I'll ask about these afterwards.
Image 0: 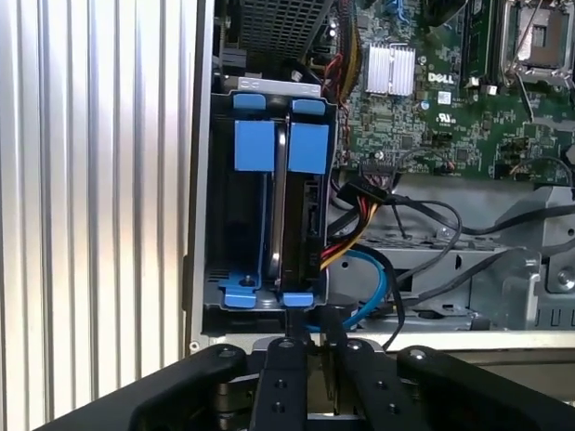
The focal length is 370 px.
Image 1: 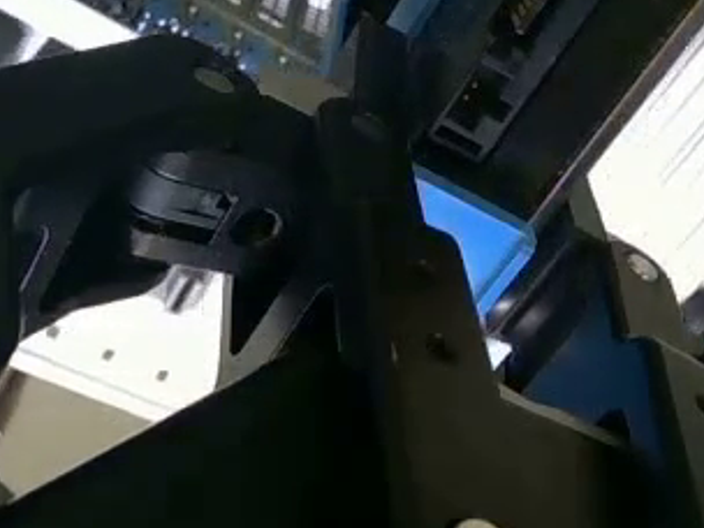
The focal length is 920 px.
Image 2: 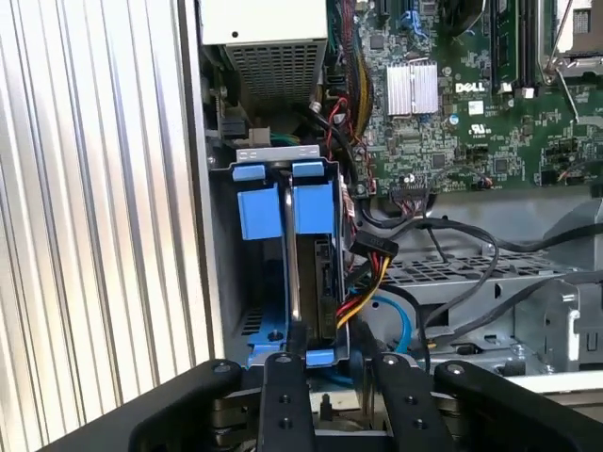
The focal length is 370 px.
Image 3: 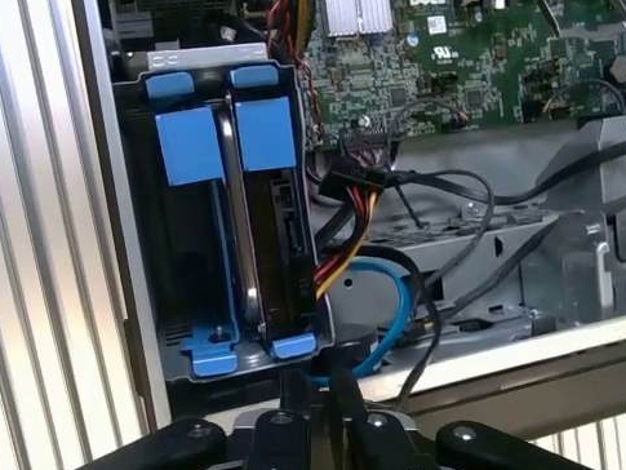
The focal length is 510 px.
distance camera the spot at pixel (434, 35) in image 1 Roughly 136 mm.
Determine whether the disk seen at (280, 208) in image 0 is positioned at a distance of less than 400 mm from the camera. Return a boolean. true
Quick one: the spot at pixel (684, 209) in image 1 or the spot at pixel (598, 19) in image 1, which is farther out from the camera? The spot at pixel (684, 209) in image 1, I'd say.
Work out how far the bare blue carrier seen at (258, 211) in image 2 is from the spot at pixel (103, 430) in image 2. approx 132 mm
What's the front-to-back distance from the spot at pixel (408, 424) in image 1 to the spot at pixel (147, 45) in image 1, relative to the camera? 31 mm more distance.
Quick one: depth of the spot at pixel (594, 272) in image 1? Roughly 116 mm from the viewpoint.
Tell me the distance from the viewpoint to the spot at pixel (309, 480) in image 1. Around 76 mm.
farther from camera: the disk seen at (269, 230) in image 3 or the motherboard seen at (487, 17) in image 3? That's the motherboard.
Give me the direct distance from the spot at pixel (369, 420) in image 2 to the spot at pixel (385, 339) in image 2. I get 154 mm.
